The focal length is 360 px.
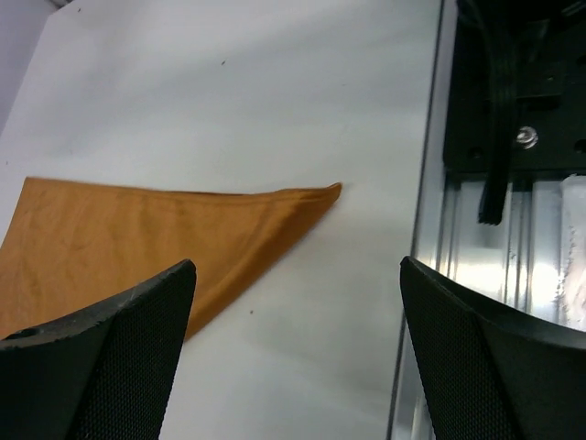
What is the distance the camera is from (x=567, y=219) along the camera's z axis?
0.15 m

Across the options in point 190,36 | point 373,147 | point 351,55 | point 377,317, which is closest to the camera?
point 377,317

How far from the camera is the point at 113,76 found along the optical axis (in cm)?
42.4

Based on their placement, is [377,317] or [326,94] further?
[326,94]

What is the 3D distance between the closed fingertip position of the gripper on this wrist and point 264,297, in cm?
7.9

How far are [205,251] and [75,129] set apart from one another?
312mm

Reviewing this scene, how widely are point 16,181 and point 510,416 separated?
0.62 meters

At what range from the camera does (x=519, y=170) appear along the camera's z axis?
0.16 meters

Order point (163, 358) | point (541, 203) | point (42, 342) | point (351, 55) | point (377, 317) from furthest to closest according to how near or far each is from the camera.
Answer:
point (351, 55)
point (377, 317)
point (541, 203)
point (163, 358)
point (42, 342)

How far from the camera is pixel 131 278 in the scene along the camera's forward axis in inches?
11.56

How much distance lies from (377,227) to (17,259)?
43.6 centimetres

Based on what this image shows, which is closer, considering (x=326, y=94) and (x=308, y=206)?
(x=308, y=206)

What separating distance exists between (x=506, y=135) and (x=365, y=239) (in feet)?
0.27

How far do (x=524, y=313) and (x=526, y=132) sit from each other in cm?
10.2

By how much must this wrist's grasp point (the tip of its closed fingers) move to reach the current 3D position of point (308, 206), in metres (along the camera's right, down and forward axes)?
(0.008, -0.028, 0.065)

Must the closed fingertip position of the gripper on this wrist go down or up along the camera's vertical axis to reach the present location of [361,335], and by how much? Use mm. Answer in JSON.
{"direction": "down", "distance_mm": 39}

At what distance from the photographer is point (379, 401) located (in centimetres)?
16.9

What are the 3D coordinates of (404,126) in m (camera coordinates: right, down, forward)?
(0.060, -0.054, 0.204)

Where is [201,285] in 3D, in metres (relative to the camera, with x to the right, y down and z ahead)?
(-0.066, 0.044, 0.248)

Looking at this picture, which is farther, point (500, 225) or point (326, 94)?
point (326, 94)

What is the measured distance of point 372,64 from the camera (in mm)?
228

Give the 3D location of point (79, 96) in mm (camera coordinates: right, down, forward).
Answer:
(-286, -163, 465)

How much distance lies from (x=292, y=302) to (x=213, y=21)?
283 mm

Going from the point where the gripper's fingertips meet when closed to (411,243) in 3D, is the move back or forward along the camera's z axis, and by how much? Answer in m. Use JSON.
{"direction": "forward", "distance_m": 0.033}

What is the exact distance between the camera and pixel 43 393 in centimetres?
6.2

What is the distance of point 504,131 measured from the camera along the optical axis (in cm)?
15.6

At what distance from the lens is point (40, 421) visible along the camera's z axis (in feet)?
0.21
